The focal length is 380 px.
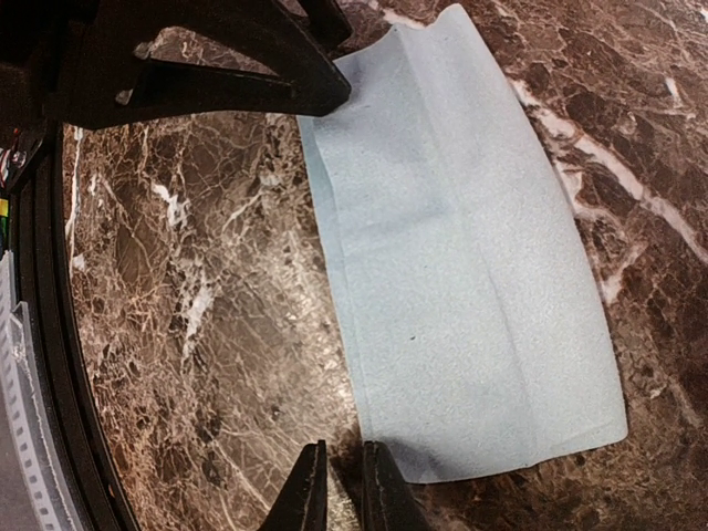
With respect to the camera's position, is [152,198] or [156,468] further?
[152,198]

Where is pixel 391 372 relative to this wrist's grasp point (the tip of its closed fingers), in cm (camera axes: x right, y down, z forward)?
(1.2, -2.4, 0.4)

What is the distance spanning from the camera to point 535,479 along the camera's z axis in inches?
3.13

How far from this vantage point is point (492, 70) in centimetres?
10.0

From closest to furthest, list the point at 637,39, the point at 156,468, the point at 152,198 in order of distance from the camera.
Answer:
the point at 637,39 < the point at 156,468 < the point at 152,198

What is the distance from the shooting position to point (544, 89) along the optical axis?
0.308ft

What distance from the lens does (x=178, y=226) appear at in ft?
0.45

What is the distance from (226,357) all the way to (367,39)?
0.396ft

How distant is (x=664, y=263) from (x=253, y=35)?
116 mm

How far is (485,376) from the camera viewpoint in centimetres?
8.9

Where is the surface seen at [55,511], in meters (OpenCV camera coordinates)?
(-0.169, 0.144, 0.145)

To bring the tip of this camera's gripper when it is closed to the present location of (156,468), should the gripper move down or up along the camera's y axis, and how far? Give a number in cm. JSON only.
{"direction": "down", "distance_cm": 2.9}

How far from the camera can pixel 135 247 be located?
0.473ft

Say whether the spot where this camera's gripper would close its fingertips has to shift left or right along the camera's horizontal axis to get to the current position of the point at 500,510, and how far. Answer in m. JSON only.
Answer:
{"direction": "right", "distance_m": 0.042}

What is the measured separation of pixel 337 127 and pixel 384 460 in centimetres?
9.6

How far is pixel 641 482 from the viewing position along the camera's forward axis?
0.07 meters

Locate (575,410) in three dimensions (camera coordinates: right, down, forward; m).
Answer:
(0.058, 0.036, 0.078)

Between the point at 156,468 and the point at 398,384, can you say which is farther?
the point at 156,468

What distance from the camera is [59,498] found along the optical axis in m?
0.14

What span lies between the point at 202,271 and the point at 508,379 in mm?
103

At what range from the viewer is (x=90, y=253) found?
0.16 m

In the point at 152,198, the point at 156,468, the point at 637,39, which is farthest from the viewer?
the point at 152,198

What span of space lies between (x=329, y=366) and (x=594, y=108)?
109mm

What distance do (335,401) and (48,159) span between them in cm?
25.0

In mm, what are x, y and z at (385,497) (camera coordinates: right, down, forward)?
(8, 46, 65)

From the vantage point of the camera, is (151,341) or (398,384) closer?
(398,384)

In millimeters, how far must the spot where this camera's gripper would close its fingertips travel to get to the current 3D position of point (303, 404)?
21
